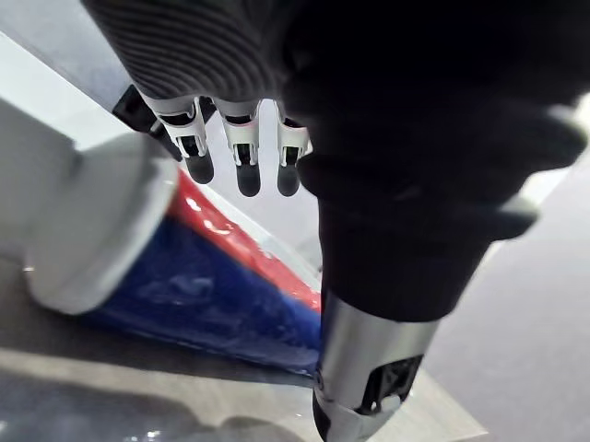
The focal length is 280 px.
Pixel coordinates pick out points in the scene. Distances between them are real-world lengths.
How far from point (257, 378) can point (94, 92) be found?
0.434m

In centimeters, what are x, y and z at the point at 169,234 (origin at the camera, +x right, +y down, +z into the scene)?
(-3.5, 0.1, 7.4)

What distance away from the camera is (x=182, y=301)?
0.082 m

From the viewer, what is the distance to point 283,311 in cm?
11.2

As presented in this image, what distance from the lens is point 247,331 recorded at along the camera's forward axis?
0.355 feet

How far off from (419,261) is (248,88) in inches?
2.44

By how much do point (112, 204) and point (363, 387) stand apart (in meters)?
0.083

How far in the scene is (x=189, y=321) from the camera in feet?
0.302

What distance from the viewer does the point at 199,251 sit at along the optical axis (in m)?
0.081

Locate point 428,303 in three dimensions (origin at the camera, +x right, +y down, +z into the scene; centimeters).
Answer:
(2.9, 1.7, 6.3)

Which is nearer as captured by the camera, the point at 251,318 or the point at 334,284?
the point at 334,284

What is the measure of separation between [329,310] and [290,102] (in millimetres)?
53

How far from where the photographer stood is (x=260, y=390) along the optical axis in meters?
0.110

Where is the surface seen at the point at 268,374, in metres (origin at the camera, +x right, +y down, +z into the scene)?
(-0.014, 0.063, 0.122)

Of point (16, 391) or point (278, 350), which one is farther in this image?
point (278, 350)

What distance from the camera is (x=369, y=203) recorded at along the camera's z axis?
53mm

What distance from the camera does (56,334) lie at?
69 millimetres

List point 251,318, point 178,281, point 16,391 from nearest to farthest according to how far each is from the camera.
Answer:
point 16,391
point 178,281
point 251,318

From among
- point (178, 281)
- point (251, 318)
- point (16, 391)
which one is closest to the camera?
point (16, 391)

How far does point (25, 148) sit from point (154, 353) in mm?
64

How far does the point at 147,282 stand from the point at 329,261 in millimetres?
48

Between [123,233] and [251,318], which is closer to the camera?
[123,233]

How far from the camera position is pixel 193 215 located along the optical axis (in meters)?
0.080
